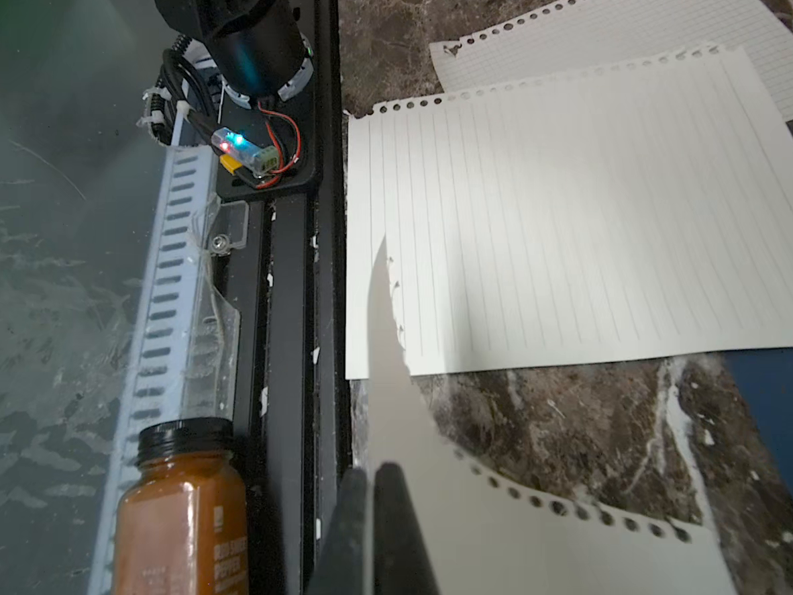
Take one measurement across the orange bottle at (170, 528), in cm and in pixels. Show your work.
True span ≈ 5.3 cm
Edge pixels: (115, 528), (247, 528)
Span in the image = 247 - 115 = 132 px
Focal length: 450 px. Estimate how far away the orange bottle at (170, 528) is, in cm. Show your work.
Depth = focal length * true span / span in the image = 450 * 5.3 / 132 = 18.1 cm
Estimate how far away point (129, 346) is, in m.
0.27
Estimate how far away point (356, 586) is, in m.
0.06
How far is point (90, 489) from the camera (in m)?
0.24
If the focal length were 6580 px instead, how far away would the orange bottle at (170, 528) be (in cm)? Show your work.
Depth = focal length * true span / span in the image = 6580 * 5.3 / 132 = 264.2 cm
